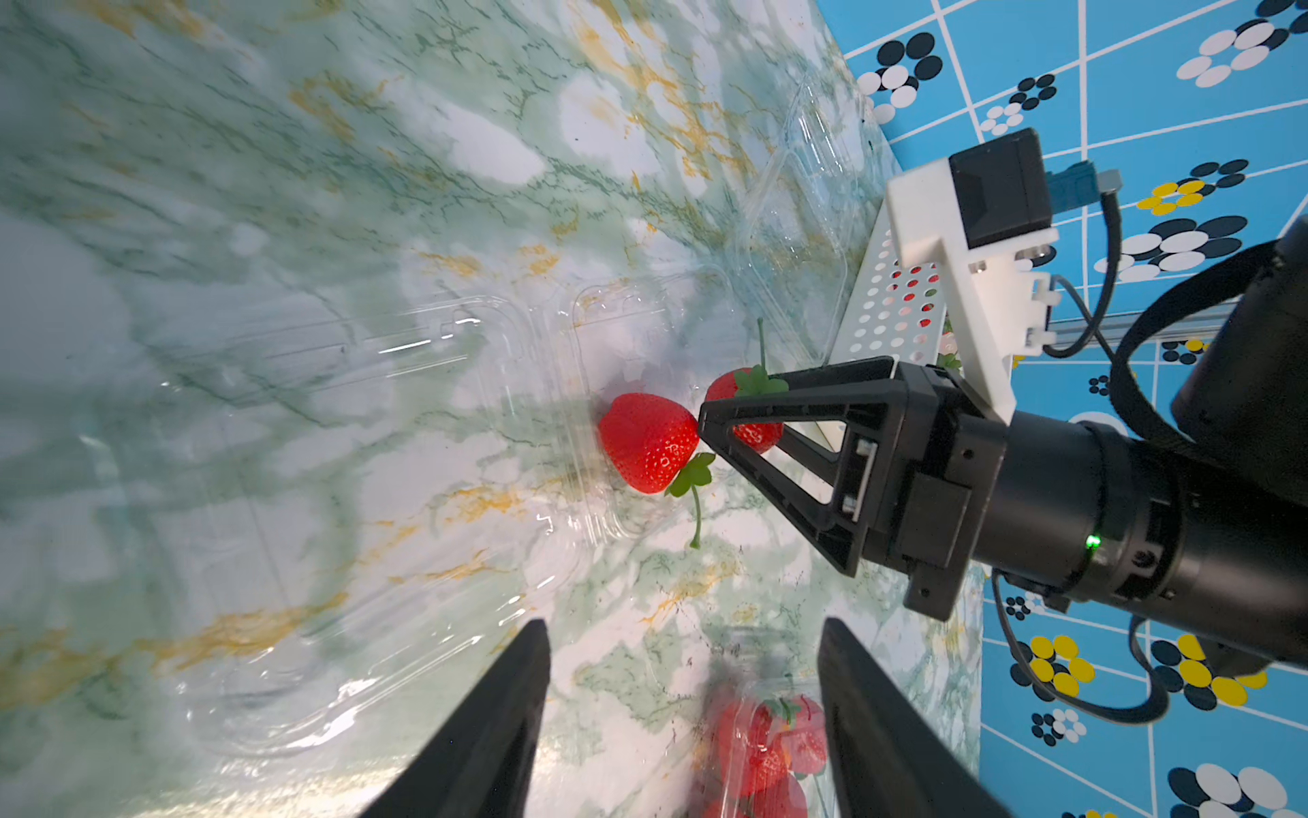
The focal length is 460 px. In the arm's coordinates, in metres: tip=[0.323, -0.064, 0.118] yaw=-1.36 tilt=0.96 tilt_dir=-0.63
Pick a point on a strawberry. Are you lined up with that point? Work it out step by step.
Strawberry: at (647, 427)
Spot straight below the gripper: (466, 558)
Gap right in the image ~ 0.063 m
Gap up in the image ~ 0.045 m
Image right, in the arm's axes = (cos(yaw), sin(yaw)) = (cos(-1.36), sin(-1.36)) = (0.209, -0.978)
Image up, in the arm's axes = (-sin(yaw), cos(yaw)) = (0.978, 0.209)
Move = gap right * image right + gap up * image up = 0.063 * (0.209, -0.978) + 0.045 * (0.978, 0.209) = (0.057, -0.052) m
New position = tip + move = (0.323, -0.064) + (0.057, -0.052) = (0.380, -0.116) m
Length of the move = sqrt(0.057**2 + (-0.052)**2) = 0.077 m
Lined up (within 0.02 m)? 0.077 >= 0.02, so no
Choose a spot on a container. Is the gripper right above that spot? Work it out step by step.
Container: at (338, 470)
Spot straight below the gripper: (466, 558)
Gap right in the image ~ -0.040 m
Gap up in the image ~ 0.032 m
Image right, in the arm's axes = (cos(yaw), sin(yaw)) = (cos(-1.36), sin(-1.36)) = (0.209, -0.978)
Image up, in the arm's axes = (-sin(yaw), cos(yaw)) = (0.978, 0.209)
Move = gap right * image right + gap up * image up = -0.040 * (0.209, -0.978) + 0.032 * (0.978, 0.209) = (0.023, 0.046) m
New position = tip + move = (0.323, -0.064) + (0.023, 0.046) = (0.346, -0.018) m
Length of the move = sqrt(0.023**2 + 0.046**2) = 0.051 m
Lined up (within 0.02 m)? 0.051 >= 0.02, so no
